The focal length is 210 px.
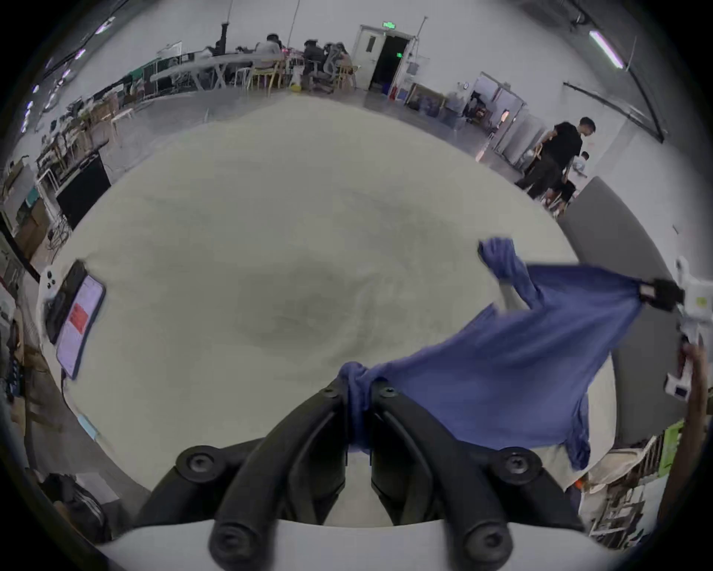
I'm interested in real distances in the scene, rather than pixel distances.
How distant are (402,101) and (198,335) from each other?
22.263 ft

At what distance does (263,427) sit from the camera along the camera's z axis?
0.18 metres

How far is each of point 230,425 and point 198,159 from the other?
561 mm

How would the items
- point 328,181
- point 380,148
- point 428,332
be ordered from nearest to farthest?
point 428,332, point 328,181, point 380,148

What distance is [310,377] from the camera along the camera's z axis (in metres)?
0.22

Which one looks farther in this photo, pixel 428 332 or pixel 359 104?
pixel 359 104

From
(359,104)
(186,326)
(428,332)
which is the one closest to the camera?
(186,326)

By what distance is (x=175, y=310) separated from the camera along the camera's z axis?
0.674ft

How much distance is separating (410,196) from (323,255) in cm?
28.9

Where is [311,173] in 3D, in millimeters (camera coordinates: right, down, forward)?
(-99, -244, 411)

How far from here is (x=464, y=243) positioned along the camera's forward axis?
0.43 meters

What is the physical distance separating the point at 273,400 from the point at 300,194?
340 millimetres

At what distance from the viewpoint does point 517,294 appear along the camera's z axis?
1.334 feet

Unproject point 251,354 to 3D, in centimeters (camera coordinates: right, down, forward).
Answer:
(-11.9, 7.8, 21.4)

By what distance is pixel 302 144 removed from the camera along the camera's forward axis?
478 mm

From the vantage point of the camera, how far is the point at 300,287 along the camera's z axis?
0.895 ft

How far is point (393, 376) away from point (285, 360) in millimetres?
133

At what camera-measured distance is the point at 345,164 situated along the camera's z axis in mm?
466

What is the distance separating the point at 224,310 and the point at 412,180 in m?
0.53

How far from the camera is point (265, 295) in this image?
254 mm

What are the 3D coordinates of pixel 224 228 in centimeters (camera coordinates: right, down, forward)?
(-21.0, -9.2, 28.7)

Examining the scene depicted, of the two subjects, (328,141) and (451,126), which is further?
(451,126)

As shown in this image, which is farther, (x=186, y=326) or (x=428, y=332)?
(x=428, y=332)
